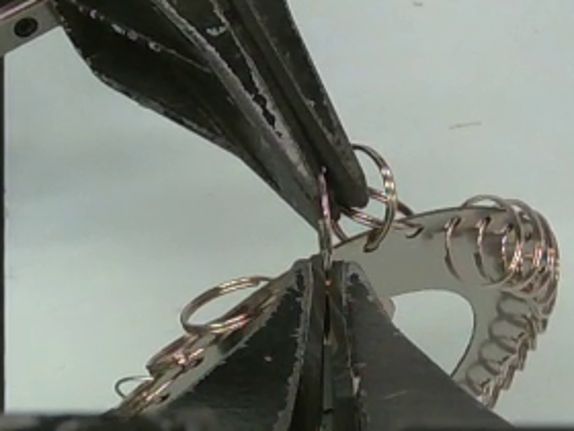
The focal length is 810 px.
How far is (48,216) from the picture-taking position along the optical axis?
502mm

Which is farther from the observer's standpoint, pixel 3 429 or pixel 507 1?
pixel 507 1

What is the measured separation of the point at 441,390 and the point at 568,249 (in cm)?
45.2

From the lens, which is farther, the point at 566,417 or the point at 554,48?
the point at 554,48

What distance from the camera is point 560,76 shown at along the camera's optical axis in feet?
1.999

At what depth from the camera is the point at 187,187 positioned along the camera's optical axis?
1.703ft

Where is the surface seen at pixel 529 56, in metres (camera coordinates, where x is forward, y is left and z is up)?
(0.622, -0.193, 0.126)

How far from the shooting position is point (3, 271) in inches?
18.75

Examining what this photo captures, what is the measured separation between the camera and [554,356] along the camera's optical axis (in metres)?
0.457

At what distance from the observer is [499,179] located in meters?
0.540

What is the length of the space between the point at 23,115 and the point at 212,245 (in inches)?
6.72

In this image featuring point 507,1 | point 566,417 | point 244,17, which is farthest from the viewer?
point 507,1

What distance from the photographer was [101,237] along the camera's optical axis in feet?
1.620

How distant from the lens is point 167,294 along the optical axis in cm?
47.0

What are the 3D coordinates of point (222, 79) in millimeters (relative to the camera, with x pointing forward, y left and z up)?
(170, 13, 29)

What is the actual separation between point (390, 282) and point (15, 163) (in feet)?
1.300

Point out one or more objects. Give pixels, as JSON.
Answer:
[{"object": "keyring", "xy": [474, 267]}]

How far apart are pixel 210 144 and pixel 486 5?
0.279 m
